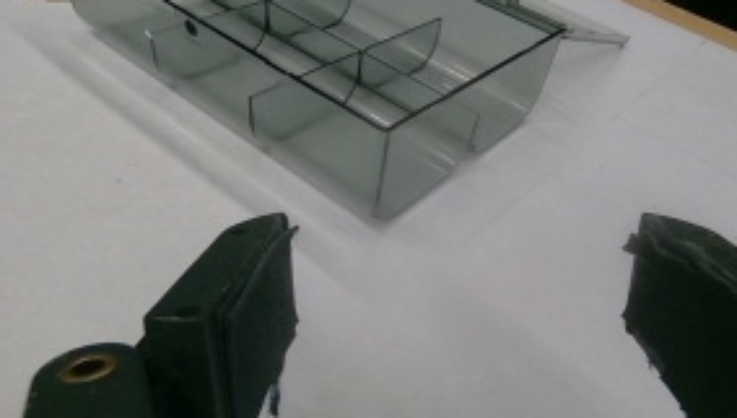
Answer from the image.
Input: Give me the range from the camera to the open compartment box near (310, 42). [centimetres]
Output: 28.7 centimeters.
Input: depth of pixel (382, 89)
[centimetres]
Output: 26.1 centimeters.
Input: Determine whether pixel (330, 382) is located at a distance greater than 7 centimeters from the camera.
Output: Yes.
